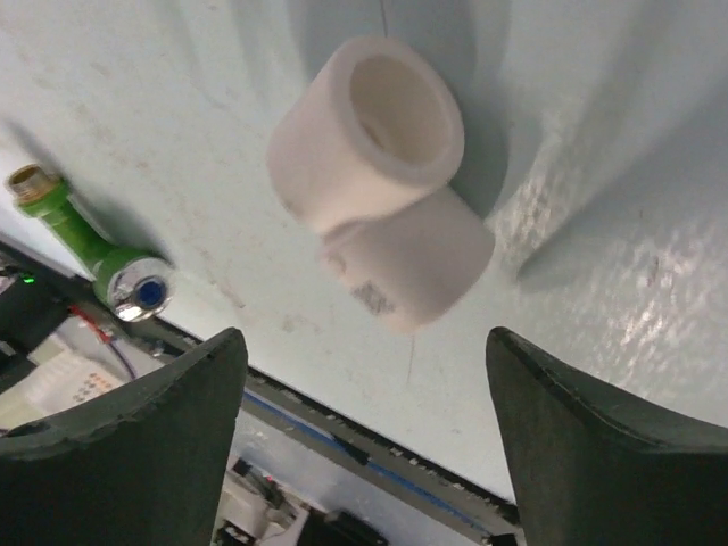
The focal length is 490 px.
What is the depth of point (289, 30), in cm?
11.8
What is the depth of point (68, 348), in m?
0.857
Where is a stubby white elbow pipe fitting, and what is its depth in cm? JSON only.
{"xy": [381, 171], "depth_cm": 9.2}
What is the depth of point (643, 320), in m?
0.131
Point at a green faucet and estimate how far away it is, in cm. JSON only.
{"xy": [85, 245], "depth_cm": 28.8}
